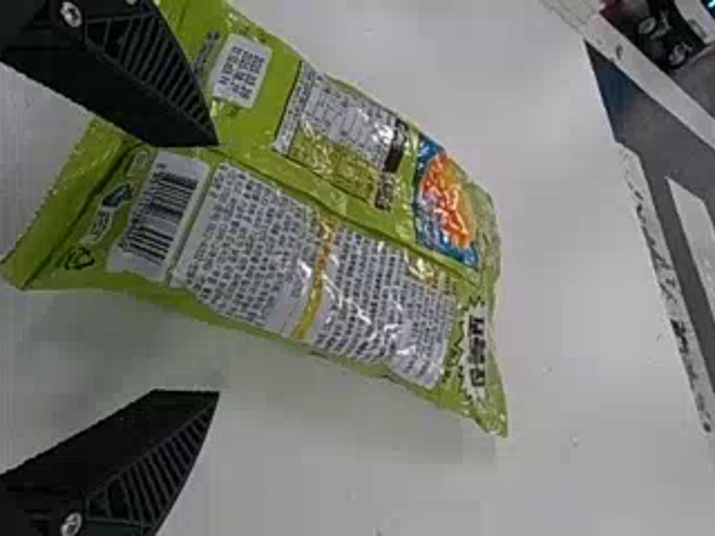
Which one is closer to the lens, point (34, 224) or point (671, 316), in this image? point (34, 224)
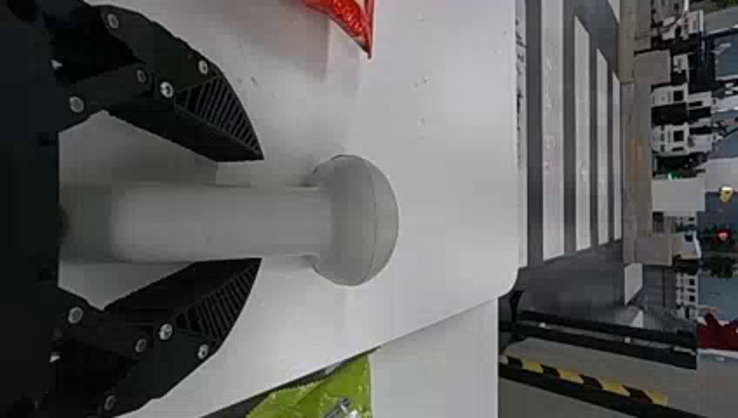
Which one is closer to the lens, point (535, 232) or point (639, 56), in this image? point (535, 232)
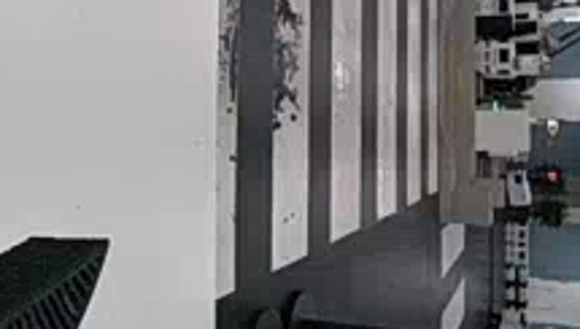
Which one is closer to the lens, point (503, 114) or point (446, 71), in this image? point (446, 71)
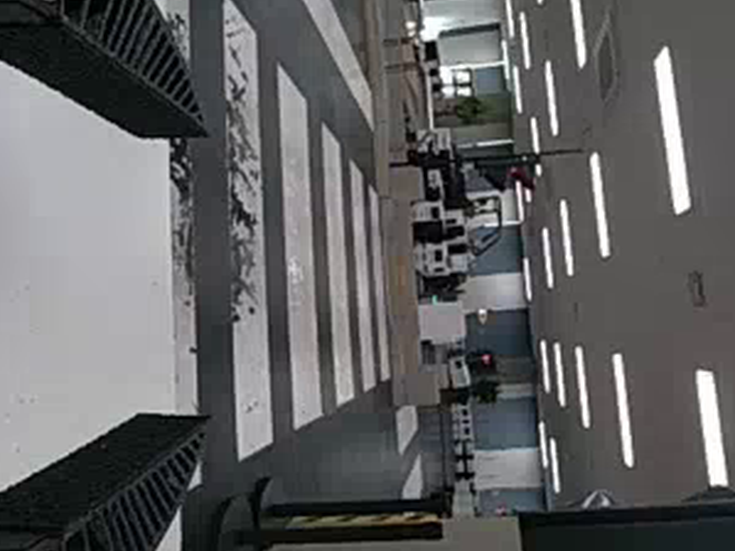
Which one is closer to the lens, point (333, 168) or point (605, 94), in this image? point (333, 168)
